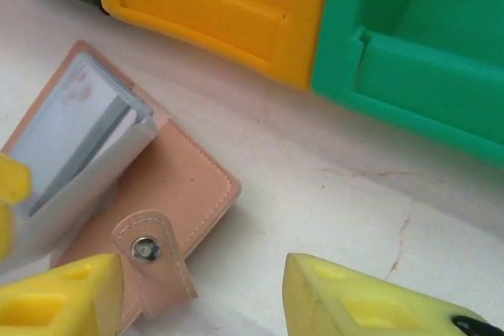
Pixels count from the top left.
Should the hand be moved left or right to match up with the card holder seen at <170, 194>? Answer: Left.
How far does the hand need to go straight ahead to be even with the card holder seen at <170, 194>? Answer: About 7.3 cm.
